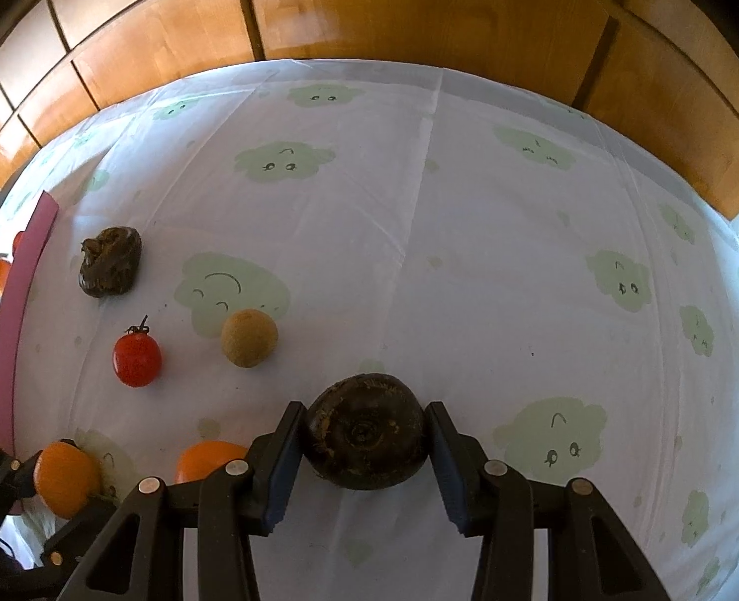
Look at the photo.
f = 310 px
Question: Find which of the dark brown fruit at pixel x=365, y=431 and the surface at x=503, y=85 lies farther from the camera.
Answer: the surface at x=503, y=85

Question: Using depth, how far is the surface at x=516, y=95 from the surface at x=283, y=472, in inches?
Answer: about 13.7in

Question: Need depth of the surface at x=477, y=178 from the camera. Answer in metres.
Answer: about 0.174m

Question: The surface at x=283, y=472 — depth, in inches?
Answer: about 3.0in

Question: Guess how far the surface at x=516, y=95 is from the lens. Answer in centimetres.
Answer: about 23.0cm

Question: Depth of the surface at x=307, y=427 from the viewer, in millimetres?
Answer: about 100mm

